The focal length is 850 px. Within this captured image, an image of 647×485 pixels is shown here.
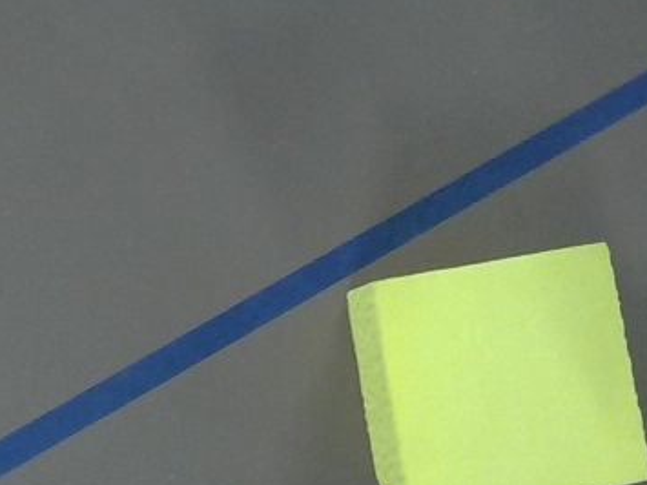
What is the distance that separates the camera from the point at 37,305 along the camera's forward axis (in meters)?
0.266

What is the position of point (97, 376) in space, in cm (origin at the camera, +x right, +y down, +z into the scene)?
(-7.2, 4.3, 26.6)

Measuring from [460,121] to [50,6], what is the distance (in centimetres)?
14.1

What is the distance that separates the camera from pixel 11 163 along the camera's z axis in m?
0.270

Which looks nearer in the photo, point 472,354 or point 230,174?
point 472,354

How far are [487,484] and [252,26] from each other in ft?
0.536

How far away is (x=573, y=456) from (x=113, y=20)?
0.193 metres

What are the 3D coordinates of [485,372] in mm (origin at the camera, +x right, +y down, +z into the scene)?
(40, 32, 210)

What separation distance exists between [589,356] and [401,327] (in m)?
0.047

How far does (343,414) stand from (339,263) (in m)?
0.049

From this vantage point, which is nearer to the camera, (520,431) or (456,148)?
(520,431)

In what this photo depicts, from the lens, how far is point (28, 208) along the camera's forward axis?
0.269 meters

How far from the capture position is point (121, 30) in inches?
10.93

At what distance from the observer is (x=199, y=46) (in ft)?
0.916

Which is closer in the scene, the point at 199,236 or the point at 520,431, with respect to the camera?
the point at 520,431

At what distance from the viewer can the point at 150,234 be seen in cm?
27.2

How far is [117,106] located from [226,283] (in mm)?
68

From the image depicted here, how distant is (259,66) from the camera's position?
0.280m

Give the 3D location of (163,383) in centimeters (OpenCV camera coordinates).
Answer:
(-5.1, 4.5, 26.7)

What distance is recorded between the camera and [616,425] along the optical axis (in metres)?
0.212

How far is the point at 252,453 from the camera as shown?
268 mm
